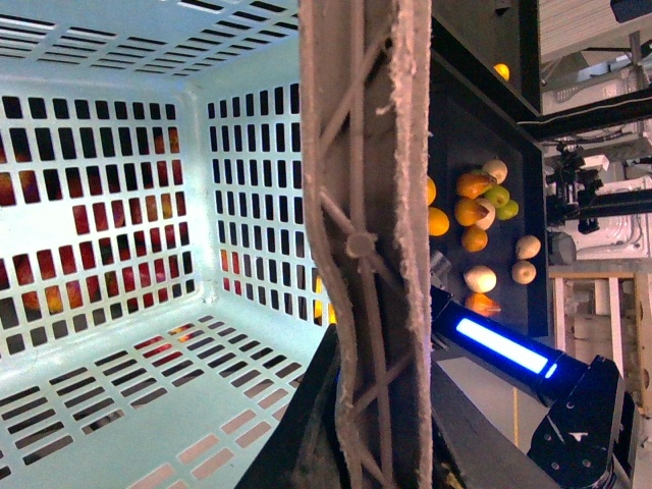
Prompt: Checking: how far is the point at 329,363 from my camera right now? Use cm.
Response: 8.3

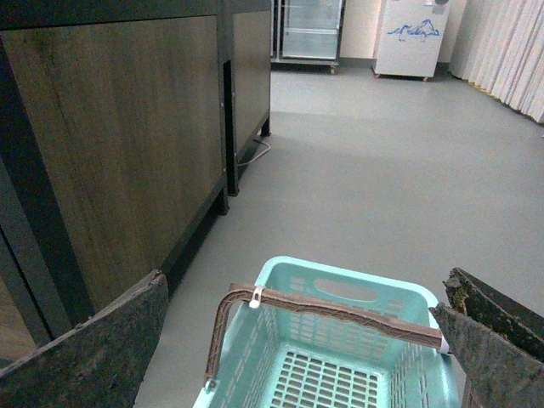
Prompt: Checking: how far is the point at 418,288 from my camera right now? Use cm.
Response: 53.1

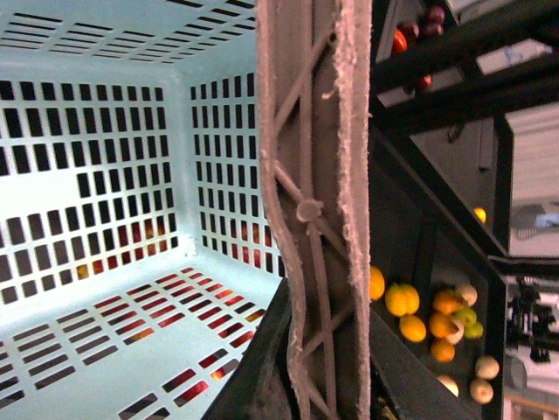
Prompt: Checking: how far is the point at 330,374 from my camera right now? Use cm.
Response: 7.0

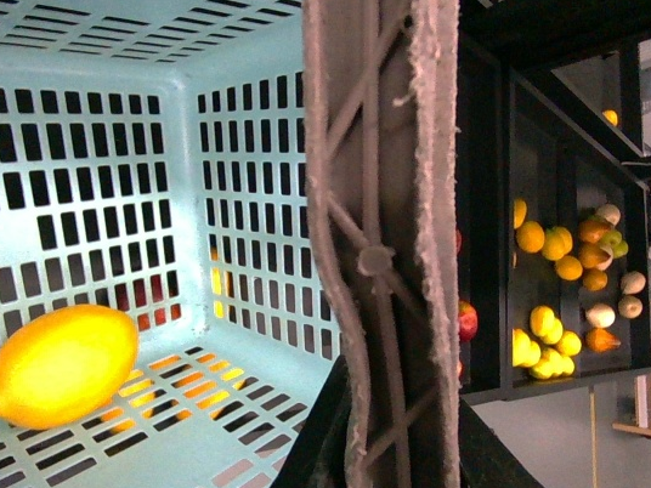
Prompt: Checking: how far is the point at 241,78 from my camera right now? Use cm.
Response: 30.0

